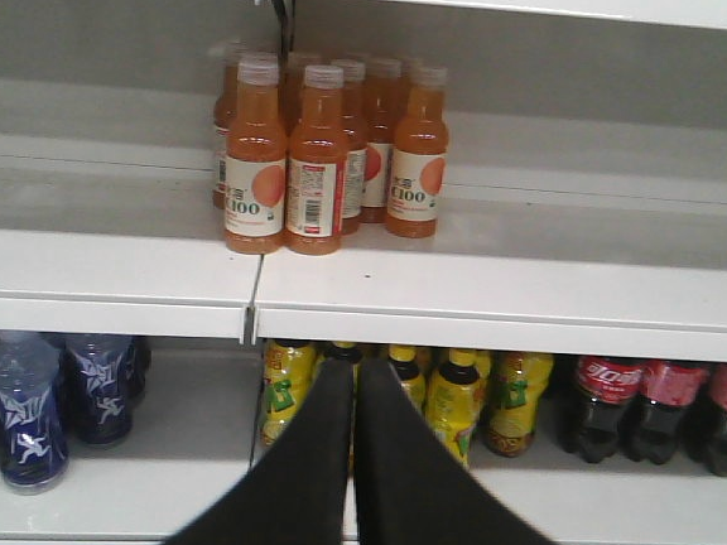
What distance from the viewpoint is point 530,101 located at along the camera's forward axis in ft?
2.781

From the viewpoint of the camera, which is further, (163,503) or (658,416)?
(658,416)

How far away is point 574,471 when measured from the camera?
0.844m

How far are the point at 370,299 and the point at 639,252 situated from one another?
14.81 inches

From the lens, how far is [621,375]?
797 mm

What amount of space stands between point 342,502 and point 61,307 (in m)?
0.549

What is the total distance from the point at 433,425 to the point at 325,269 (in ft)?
0.761

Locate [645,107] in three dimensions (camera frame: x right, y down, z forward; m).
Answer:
(0.386, -0.226, 0.861)

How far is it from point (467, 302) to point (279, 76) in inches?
12.04

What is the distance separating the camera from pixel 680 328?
61.7 centimetres

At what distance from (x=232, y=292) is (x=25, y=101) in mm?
447

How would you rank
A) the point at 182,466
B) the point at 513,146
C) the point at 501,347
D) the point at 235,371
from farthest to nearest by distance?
the point at 235,371 → the point at 513,146 → the point at 182,466 → the point at 501,347

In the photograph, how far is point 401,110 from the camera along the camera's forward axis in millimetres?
732

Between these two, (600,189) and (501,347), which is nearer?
(501,347)

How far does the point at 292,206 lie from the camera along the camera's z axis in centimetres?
66.2

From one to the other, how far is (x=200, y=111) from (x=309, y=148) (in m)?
0.267

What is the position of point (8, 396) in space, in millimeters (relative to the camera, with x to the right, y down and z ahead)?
(-375, 131, 667)

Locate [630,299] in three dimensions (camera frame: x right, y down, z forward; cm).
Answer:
(27.6, 2.8, 65.8)

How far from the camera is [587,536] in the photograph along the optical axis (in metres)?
0.754

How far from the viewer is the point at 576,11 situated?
18.14 inches

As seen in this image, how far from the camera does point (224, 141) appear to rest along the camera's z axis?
729 millimetres

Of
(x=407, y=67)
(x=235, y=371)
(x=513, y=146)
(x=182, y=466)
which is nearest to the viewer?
(x=407, y=67)

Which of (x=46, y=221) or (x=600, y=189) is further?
(x=600, y=189)
